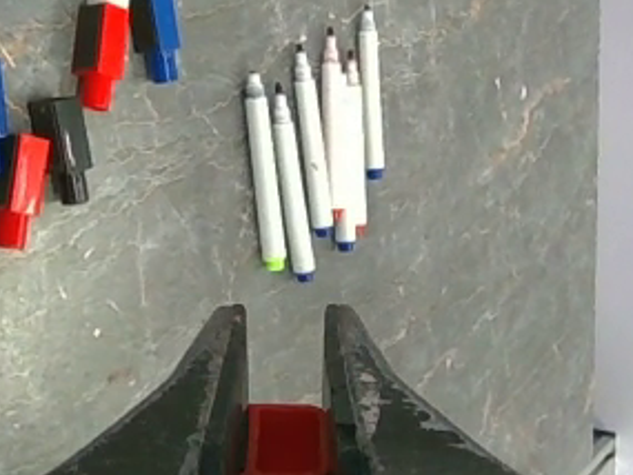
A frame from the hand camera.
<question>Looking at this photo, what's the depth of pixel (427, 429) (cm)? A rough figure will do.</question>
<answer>9</answer>
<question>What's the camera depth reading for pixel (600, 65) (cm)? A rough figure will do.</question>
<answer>77</answer>
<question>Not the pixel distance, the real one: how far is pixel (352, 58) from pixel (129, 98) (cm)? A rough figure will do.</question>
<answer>14</answer>
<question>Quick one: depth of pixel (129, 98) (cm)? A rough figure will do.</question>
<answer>30</answer>
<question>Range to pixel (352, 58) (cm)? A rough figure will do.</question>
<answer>41</answer>
